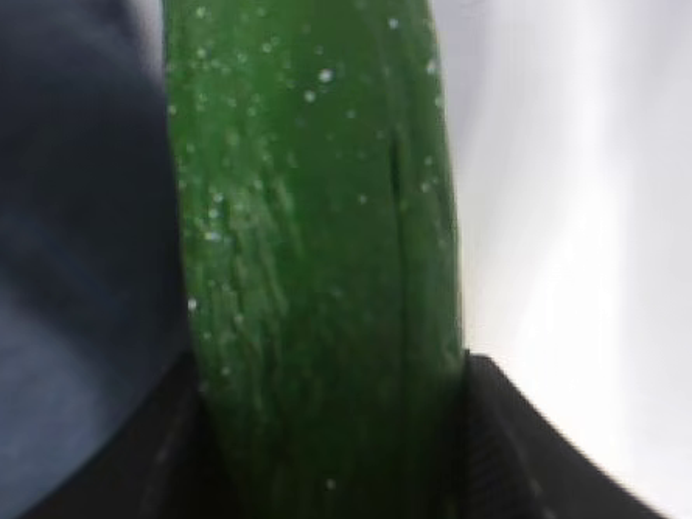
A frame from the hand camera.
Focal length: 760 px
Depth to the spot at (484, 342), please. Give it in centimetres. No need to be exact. 24 cm.
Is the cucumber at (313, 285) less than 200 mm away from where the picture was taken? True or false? True.
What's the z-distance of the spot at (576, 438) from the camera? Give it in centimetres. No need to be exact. 23 cm.
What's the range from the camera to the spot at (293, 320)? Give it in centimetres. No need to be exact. 9 cm.
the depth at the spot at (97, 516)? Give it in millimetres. 75 mm.
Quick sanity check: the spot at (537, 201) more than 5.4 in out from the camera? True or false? True.
